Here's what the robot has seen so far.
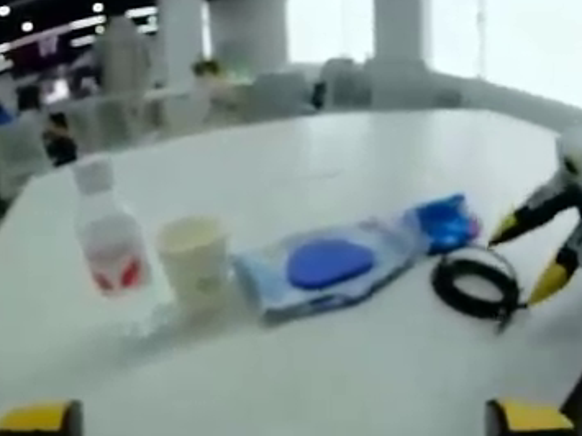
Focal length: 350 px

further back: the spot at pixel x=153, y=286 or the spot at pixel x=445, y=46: The spot at pixel x=445, y=46.
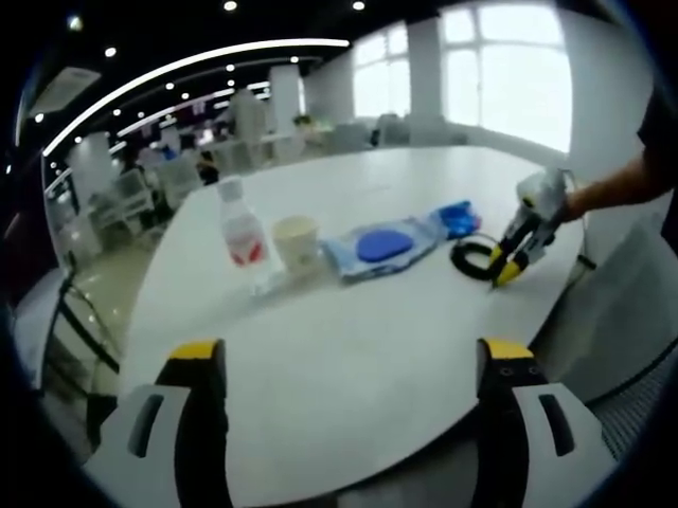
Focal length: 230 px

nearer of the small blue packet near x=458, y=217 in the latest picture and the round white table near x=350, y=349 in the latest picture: The round white table.
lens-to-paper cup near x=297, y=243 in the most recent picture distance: 1.0 ft.
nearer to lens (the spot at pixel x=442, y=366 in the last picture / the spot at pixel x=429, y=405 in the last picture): The spot at pixel x=429, y=405 in the last picture.
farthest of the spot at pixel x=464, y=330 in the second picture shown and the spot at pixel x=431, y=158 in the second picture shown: The spot at pixel x=431, y=158 in the second picture shown.
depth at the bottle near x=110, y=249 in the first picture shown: 0.8 ft.
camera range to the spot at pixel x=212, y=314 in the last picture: 0.9 ft.
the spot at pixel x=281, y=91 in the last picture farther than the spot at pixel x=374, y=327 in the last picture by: 13.4 ft.
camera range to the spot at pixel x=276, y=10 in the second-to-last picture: 14.3 ft.
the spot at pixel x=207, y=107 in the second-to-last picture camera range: 10.4 ft.
